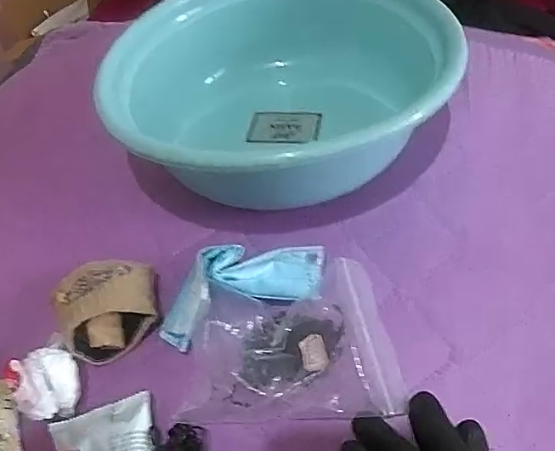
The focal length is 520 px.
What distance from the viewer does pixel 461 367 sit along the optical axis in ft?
0.950

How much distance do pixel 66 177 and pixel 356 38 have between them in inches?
11.22

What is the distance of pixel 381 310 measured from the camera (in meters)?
0.323

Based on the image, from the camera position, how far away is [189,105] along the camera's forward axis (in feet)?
1.498

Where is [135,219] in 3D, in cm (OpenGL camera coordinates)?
(-11.2, 0.8, -40.5)

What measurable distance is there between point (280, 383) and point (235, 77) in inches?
11.81

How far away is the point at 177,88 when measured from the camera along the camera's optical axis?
447 mm

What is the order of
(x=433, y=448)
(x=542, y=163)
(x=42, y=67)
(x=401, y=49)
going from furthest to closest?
(x=42, y=67), (x=401, y=49), (x=542, y=163), (x=433, y=448)

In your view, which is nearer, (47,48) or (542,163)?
(542,163)

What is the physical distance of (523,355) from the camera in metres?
0.286

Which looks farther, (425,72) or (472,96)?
(472,96)

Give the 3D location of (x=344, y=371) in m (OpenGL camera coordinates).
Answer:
(0.037, -0.082, -0.284)

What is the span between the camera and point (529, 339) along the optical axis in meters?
0.291

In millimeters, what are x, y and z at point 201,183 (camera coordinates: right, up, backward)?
(-52, 29, -354)

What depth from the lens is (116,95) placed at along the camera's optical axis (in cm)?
36.7

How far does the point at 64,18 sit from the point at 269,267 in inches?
48.19

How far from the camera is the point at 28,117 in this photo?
1.689 feet

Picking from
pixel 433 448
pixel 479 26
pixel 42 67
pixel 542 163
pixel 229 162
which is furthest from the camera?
pixel 479 26

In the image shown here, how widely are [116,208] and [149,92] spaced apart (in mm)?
97

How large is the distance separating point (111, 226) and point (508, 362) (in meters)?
0.308

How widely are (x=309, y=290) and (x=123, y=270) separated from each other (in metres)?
0.122

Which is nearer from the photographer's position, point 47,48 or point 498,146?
point 498,146

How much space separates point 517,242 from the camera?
0.337 meters
